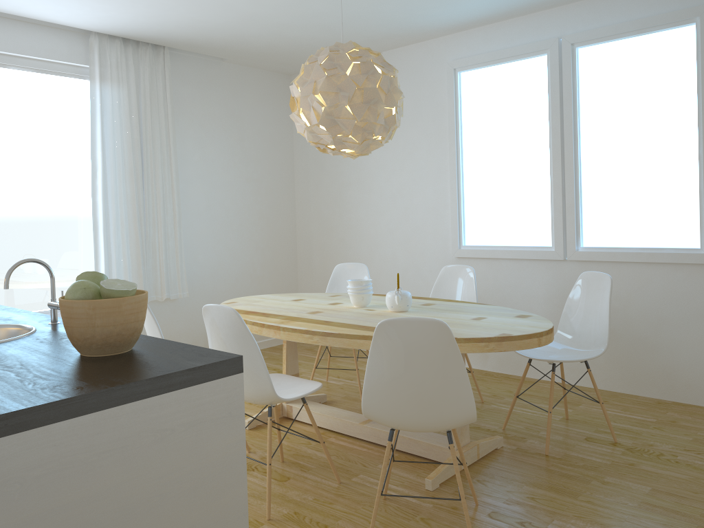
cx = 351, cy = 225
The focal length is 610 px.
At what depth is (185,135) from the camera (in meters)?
5.26

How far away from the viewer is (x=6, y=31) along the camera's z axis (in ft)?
13.8

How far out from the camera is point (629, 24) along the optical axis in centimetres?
398

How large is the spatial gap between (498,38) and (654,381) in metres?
2.69

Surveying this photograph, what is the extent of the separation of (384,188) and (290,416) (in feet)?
7.68

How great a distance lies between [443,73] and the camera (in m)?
4.99

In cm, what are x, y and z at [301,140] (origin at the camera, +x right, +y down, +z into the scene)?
(-51, -86, 613)

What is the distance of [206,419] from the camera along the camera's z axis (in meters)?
1.34

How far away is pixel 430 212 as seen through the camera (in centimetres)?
512

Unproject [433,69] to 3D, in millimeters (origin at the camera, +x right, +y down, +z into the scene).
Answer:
(677, -1300, 5054)

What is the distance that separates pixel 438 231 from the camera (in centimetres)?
508

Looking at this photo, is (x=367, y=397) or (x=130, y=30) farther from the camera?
(x=130, y=30)

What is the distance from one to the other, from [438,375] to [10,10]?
376 cm

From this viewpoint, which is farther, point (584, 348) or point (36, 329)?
point (584, 348)

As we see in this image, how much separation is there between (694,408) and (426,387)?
8.19 feet

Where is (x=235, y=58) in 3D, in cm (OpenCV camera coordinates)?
(-105, -150, 547)

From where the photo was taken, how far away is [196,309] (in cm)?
533

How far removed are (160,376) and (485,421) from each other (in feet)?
9.24

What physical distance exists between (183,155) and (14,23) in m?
1.57

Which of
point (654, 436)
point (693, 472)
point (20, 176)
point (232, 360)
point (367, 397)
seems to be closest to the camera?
point (232, 360)

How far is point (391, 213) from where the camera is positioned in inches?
213

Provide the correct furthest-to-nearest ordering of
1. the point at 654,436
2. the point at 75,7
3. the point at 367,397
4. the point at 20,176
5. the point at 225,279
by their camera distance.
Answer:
the point at 225,279
the point at 20,176
the point at 75,7
the point at 654,436
the point at 367,397
